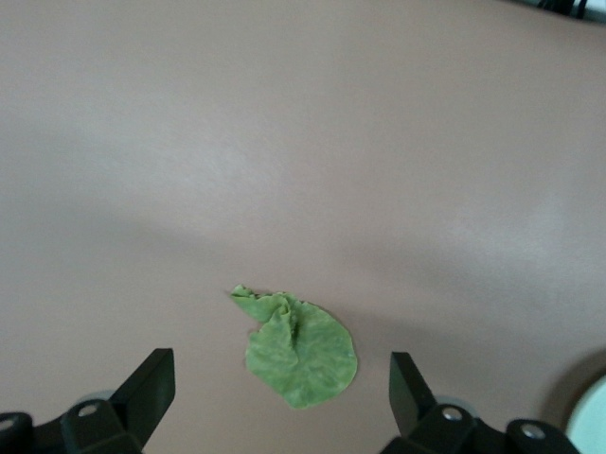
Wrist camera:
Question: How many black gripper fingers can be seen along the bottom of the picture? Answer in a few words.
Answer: Two gripper fingers

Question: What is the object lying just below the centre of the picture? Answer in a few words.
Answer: A green leaf

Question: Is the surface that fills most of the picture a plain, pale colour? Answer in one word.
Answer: Yes

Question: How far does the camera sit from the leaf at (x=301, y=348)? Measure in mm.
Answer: 375 millimetres

